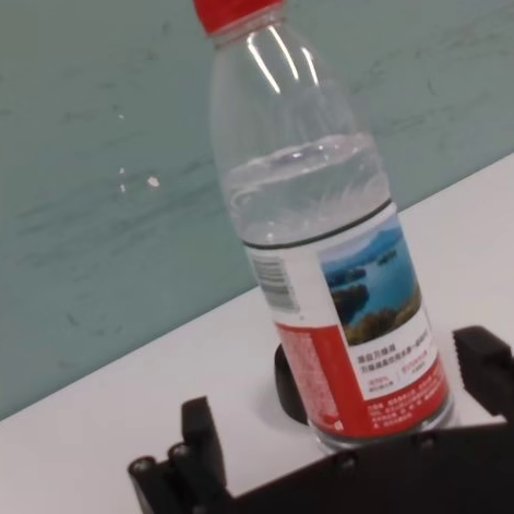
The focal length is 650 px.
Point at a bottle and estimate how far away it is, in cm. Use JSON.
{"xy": [302, 178], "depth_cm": 23.8}
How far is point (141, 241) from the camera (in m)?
0.539
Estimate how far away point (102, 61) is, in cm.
50.6
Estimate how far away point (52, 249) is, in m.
0.511
